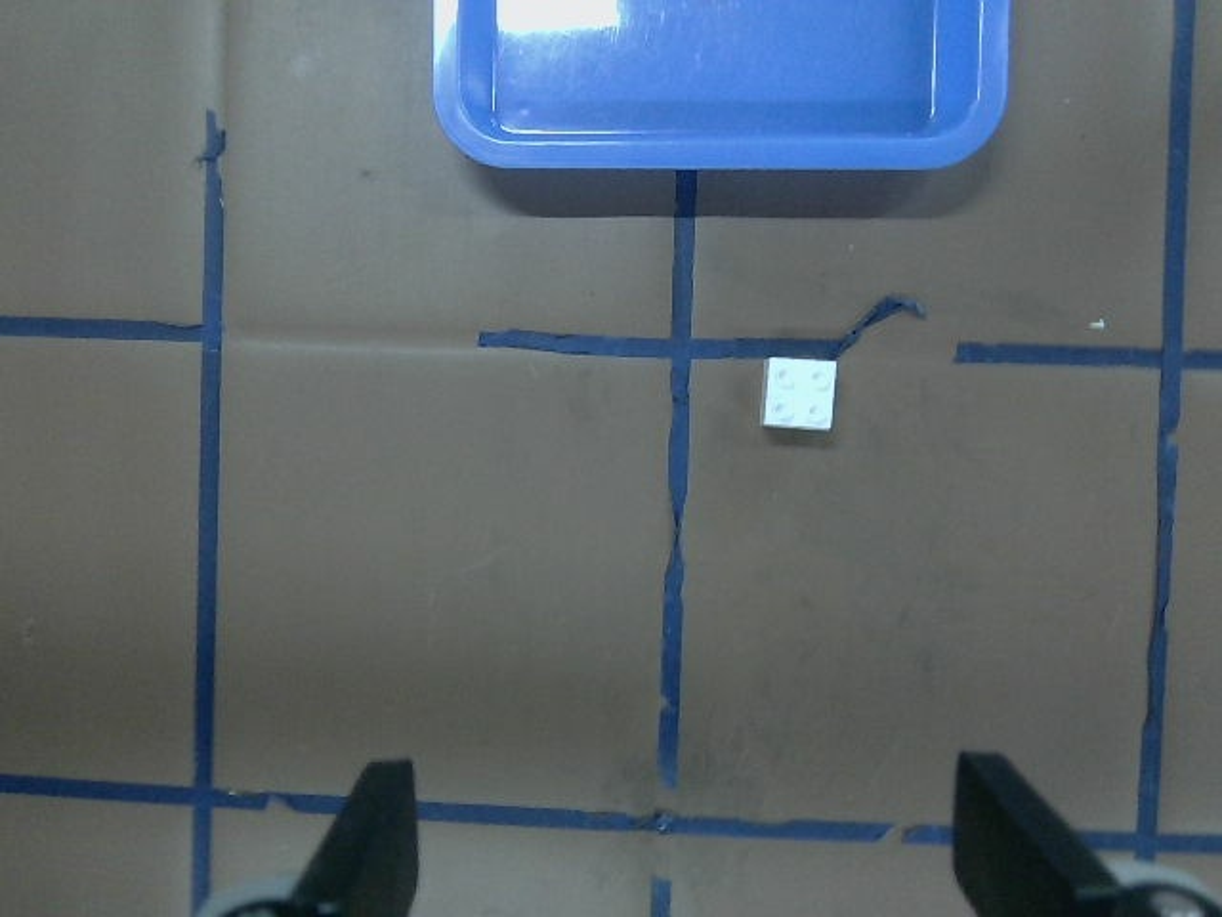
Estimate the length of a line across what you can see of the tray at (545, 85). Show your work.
Physical span ≈ 26.0 cm
Edges: (434, 85), (1005, 85)
Span in the image = 1005 - 434 = 571 px
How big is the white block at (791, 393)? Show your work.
Physical span ≈ 3.3 cm
Edges: (763, 391), (834, 396)
Span in the image = √((834 - 763)² + (396 - 391)²) = 71 px
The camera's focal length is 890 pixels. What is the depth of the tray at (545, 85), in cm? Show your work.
Distance = focal length · physical span / span in the image = 890 · 26.0 / 571 = 40.5 cm
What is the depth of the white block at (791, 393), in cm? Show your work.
Distance = focal length · physical span / span in the image = 890 · 3.3 / 71 = 41.4 cm
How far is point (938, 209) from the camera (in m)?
0.43
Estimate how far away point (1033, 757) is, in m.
0.44
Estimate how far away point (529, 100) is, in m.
0.44
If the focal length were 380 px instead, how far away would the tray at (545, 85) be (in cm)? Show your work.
Distance = focal length · physical span / span in the image = 380 · 26.0 / 571 = 17.3 cm
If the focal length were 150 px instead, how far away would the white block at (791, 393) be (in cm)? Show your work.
Distance = focal length · physical span / span in the image = 150 · 3.3 / 71 = 7.0 cm
